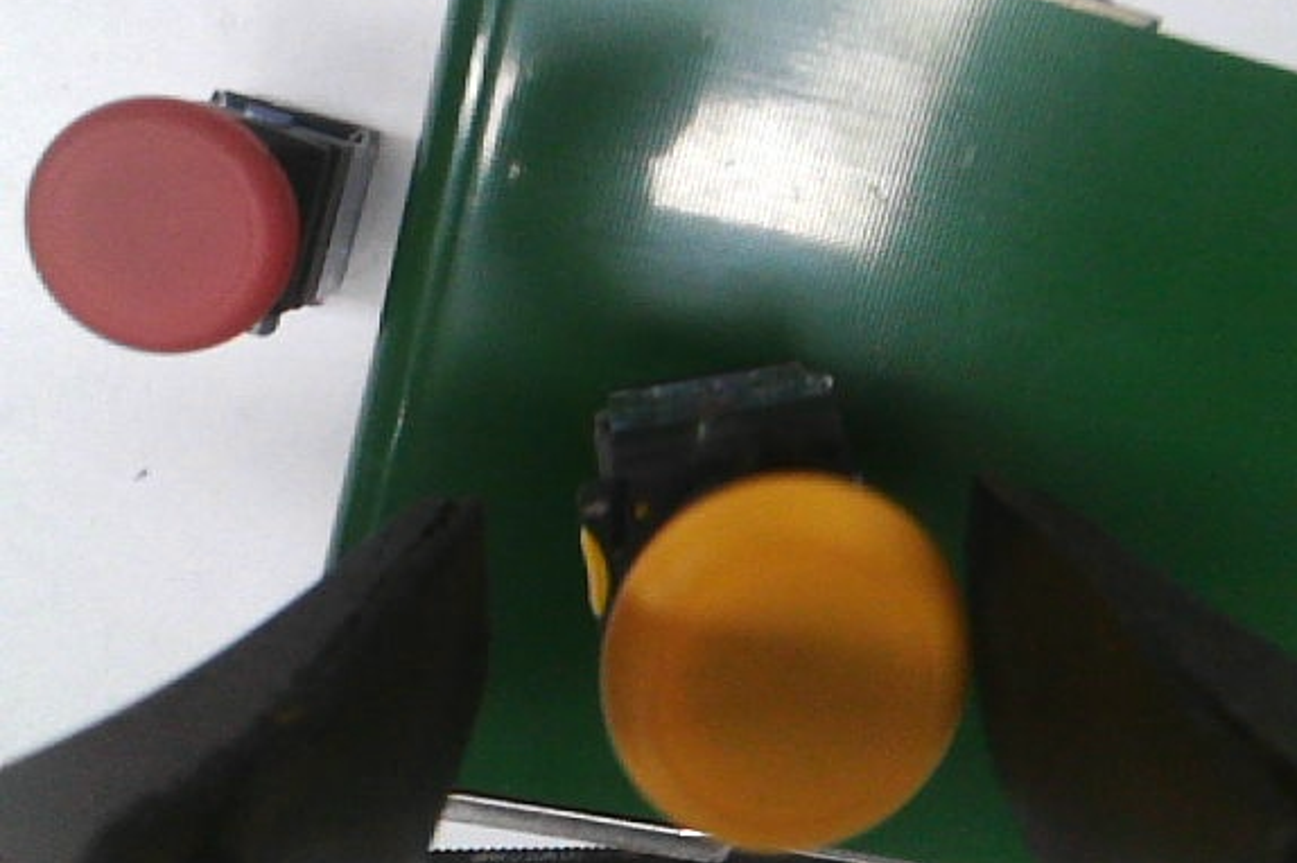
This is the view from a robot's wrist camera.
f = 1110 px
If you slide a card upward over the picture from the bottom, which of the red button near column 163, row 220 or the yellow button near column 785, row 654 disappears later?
The red button
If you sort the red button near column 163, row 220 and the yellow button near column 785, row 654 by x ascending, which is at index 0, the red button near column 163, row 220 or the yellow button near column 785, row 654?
The red button
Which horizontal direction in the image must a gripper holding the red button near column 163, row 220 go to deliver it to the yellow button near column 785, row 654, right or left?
Right
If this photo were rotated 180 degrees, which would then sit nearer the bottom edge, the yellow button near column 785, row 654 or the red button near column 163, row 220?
The red button
